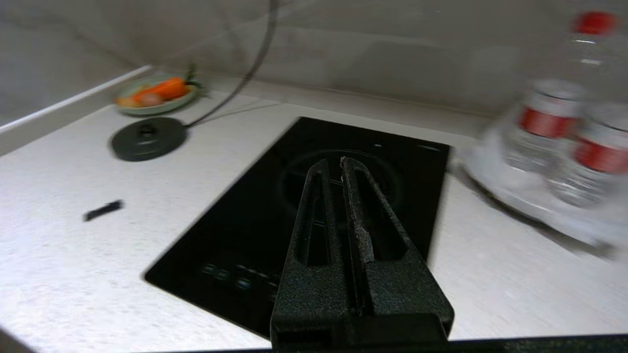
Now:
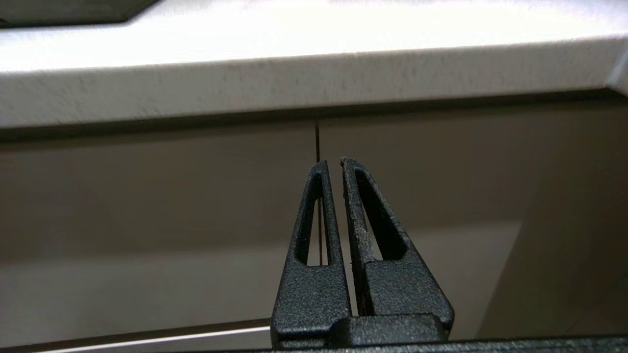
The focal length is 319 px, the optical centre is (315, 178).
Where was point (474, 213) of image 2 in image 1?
out of view
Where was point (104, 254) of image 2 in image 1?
out of view
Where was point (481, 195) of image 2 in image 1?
out of view
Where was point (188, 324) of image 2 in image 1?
out of view
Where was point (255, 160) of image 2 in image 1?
out of view
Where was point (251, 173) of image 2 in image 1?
out of view
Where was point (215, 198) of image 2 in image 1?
out of view
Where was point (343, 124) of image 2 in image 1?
out of view
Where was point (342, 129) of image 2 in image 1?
out of view
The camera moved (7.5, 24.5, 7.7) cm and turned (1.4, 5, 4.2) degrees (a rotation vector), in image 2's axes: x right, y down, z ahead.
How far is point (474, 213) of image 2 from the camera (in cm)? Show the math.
In image 1: out of view, so can't triangulate
Depth by eye ≈ 35.7 cm
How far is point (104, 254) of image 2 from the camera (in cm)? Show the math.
In image 1: out of view, so can't triangulate
Depth by eye ≈ 34.8 cm
